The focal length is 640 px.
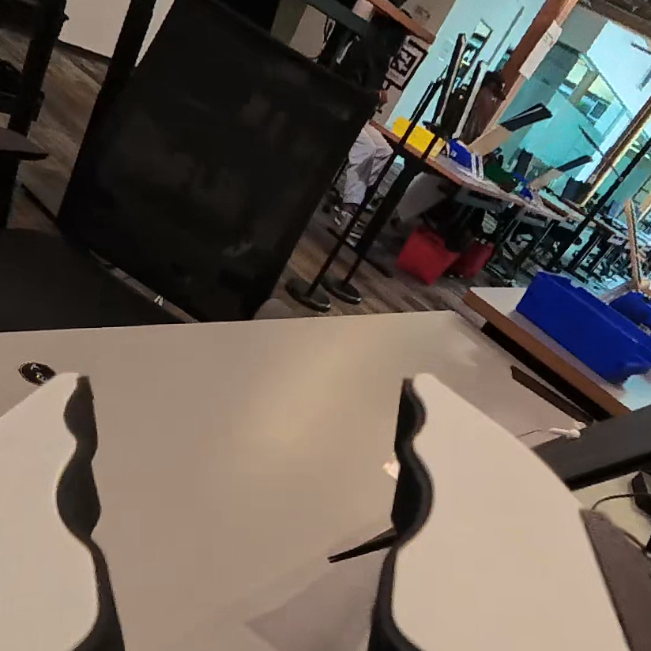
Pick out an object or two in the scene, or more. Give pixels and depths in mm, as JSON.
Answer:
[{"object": "table", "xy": [234, 438], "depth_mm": 643}]

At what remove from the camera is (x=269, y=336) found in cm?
89.7

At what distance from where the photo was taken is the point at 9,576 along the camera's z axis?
0.072 metres

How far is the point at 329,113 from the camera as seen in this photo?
126.8cm

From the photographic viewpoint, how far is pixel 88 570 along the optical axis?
74 millimetres
